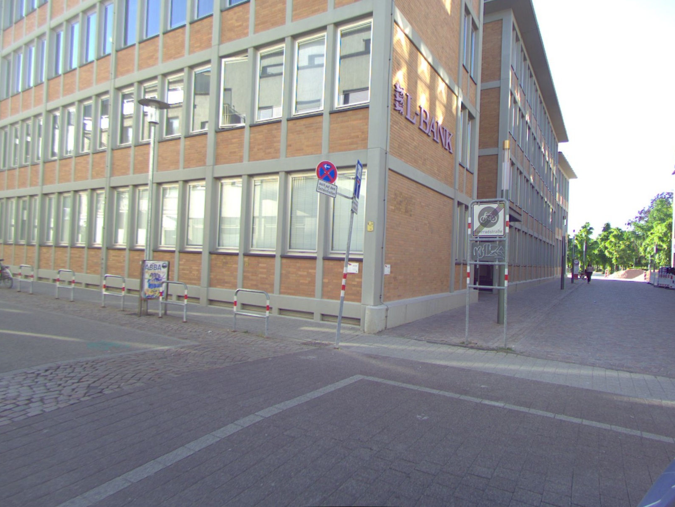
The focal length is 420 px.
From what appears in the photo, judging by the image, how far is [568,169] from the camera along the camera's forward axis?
1981 inches

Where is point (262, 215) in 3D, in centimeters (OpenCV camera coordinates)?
(-191, -94, 1077)

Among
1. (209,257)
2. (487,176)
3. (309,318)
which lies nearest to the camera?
(309,318)

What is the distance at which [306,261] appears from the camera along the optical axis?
32.3 ft

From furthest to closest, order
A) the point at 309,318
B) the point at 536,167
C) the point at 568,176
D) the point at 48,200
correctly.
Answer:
the point at 568,176 > the point at 536,167 > the point at 48,200 > the point at 309,318

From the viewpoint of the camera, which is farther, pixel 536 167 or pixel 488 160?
pixel 536 167

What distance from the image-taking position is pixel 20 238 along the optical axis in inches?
736

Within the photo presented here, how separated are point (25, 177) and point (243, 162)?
13.1m

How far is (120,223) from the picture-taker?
46.9 ft

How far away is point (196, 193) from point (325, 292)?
5255 mm

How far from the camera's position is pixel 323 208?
31.5ft

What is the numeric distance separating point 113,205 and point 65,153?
427 cm

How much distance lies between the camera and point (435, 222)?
39.0ft

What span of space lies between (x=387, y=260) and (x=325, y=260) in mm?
1402

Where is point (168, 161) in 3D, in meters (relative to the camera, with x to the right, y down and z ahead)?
(-5.05, -2.64, 12.70)

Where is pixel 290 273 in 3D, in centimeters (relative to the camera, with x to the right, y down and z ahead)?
(-111, 47, 1009)

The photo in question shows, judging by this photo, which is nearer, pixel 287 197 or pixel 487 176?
pixel 287 197

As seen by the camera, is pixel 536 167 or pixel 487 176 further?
pixel 536 167

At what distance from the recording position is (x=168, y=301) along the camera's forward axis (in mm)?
10266

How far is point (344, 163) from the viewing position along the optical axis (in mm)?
9278

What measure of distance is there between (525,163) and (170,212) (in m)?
19.8

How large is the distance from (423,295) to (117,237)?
10405mm

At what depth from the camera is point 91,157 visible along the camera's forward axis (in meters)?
15.1
